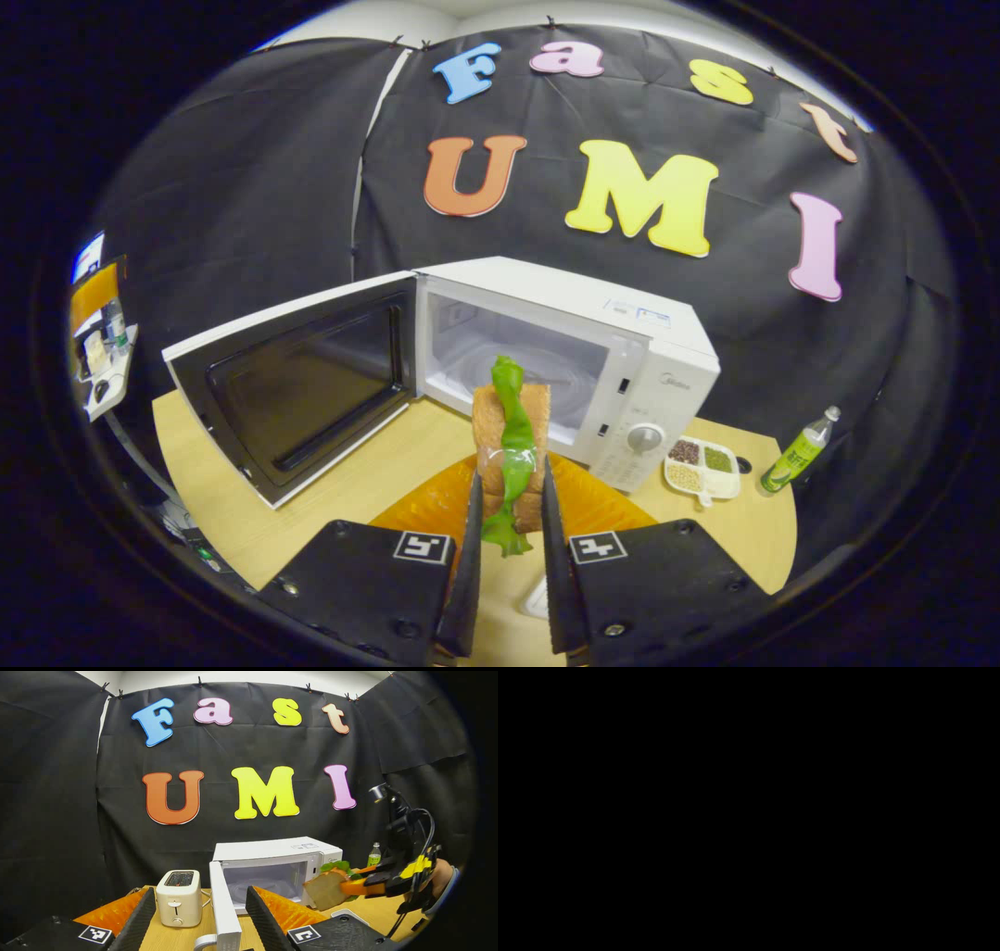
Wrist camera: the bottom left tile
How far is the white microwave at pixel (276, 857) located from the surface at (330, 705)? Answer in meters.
About 1.185 m, straight-line.
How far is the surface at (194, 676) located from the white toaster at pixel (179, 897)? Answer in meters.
About 1.334 m, straight-line.
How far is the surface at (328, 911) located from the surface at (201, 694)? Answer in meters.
About 1.289 m, straight-line.
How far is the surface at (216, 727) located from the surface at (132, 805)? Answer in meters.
About 0.615 m, straight-line.
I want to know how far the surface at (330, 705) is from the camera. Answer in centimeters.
The depth is 98.4 cm.
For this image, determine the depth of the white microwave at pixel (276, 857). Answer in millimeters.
About 489 mm.
